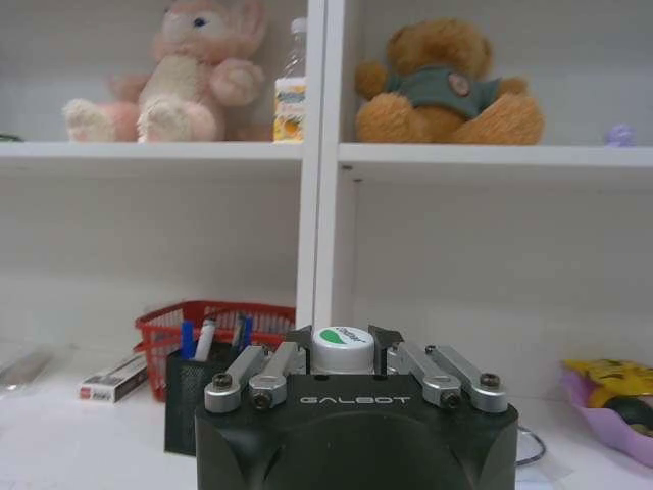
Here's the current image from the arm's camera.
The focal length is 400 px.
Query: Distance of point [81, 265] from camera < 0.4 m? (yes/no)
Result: no
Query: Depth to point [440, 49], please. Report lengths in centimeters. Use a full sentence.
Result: Point [440, 49] appears at a camera distance of 51.7 cm.
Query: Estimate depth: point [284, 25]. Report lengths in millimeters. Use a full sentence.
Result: Point [284, 25] has a depth from the camera of 658 mm.
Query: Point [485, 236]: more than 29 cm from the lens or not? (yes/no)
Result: yes
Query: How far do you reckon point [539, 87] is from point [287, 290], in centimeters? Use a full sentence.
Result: Taking depth into account, point [539, 87] and point [287, 290] are 50.8 cm apart.
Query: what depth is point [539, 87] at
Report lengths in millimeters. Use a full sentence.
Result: Relative to the camera, point [539, 87] sits at a depth of 597 mm.
